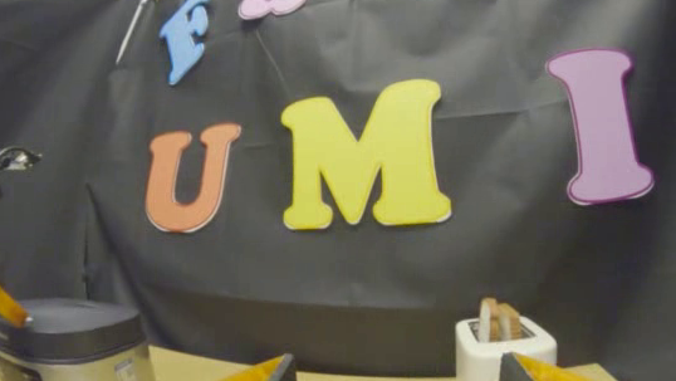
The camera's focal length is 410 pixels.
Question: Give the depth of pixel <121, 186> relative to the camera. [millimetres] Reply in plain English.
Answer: Pixel <121, 186> lies at roughly 1094 mm from the camera.

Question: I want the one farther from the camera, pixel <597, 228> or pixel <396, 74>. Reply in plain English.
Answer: Comparing pixel <597, 228> with pixel <396, 74>, the object at greater depth is pixel <396, 74>.

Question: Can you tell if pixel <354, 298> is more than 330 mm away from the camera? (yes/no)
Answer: Yes.

